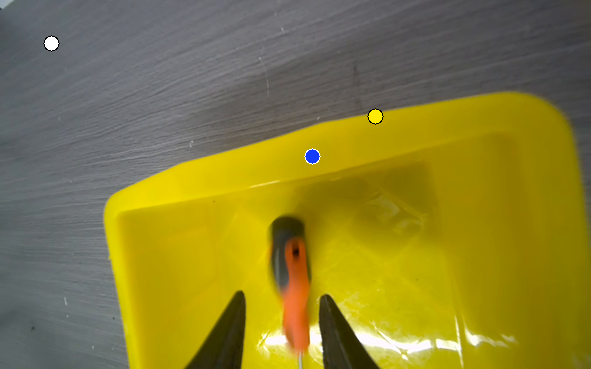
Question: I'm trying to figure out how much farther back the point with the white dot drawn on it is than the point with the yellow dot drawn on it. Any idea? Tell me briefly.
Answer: Looks like 7.4 inches.

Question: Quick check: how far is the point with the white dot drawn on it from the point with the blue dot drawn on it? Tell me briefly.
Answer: roughly 14.9 inches

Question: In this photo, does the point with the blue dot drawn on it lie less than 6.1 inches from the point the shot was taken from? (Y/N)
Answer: Y

